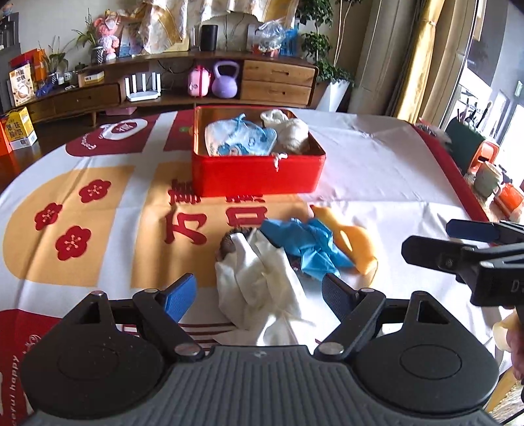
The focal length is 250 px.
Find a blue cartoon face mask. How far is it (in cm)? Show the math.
Location: (235, 136)
Edge pixels: (204, 135), (276, 134)
Apparent size = √((276 − 204)² + (135 − 134)²) = 72 px
Physical size ≈ 11.1 cm
Distance = focal length × physical size / apparent size = 250 × 11.1 / 72 = 38.5 cm
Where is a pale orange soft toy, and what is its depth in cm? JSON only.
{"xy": [353, 240], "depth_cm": 25.6}
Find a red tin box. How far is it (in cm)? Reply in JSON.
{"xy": [248, 175], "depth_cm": 31.0}
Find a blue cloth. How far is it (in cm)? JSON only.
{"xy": [310, 242], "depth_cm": 22.4}
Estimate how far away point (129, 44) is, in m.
1.292
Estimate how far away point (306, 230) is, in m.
0.236
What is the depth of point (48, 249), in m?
0.220
